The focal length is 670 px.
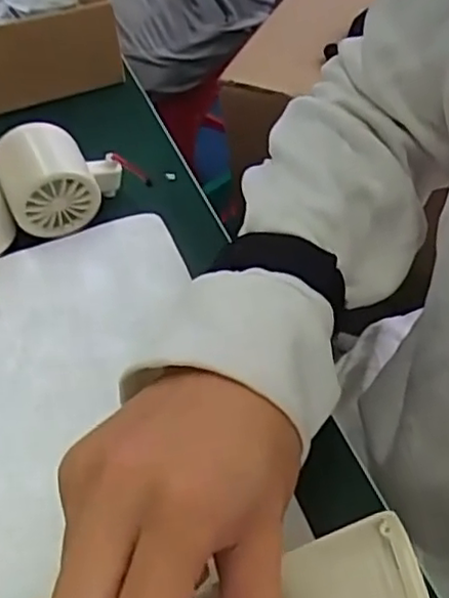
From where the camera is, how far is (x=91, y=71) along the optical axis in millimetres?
530

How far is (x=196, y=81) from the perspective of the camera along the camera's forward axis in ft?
3.384

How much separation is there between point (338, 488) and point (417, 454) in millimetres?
47

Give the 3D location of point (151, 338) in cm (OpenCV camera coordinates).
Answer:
(-4.1, 2.2, 38.8)

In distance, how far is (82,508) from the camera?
0.695 feet

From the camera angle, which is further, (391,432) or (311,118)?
(391,432)

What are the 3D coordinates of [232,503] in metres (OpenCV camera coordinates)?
(0.003, 0.063, 0.209)

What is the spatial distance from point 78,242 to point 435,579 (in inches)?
11.88

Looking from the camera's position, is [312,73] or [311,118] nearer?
[311,118]

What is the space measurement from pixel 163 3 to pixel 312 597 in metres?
0.880

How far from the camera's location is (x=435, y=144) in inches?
13.51

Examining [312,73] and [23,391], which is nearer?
[23,391]

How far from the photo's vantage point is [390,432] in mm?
400

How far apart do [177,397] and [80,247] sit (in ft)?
0.752

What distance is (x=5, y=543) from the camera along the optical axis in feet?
1.075

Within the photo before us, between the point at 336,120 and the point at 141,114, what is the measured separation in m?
0.234

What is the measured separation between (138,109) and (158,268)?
18.2 cm

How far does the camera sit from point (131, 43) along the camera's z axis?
0.952 metres

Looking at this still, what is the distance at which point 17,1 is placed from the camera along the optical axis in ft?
1.834

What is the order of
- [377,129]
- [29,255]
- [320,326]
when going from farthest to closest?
[29,255] → [377,129] → [320,326]

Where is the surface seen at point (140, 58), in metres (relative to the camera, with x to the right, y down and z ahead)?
(-0.117, -0.343, 0.965)

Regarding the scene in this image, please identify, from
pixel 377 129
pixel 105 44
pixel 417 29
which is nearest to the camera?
pixel 417 29

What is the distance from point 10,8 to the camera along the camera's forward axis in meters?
0.554
